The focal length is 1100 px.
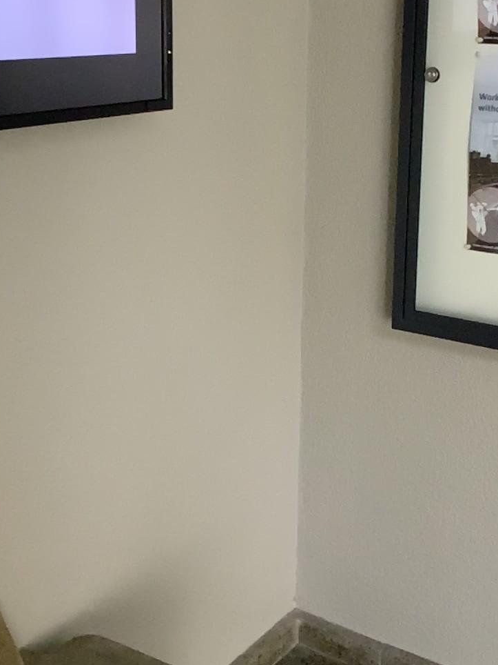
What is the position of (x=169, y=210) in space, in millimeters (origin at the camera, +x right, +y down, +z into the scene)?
(-156, -238, 2144)

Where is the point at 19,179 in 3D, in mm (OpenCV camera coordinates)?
(-377, -251, 1805)

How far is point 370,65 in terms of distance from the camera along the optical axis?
233 cm

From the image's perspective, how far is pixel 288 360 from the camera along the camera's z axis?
2620 mm

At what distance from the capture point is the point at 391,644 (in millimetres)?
2685

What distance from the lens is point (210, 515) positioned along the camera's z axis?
247 cm

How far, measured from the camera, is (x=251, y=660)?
2.72 metres

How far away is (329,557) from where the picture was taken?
2751 mm

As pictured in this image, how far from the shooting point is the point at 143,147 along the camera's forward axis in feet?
6.72

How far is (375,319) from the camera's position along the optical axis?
2.49 metres

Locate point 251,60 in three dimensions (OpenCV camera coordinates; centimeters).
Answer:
(1, -57, 228)

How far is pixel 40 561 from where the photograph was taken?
203 cm
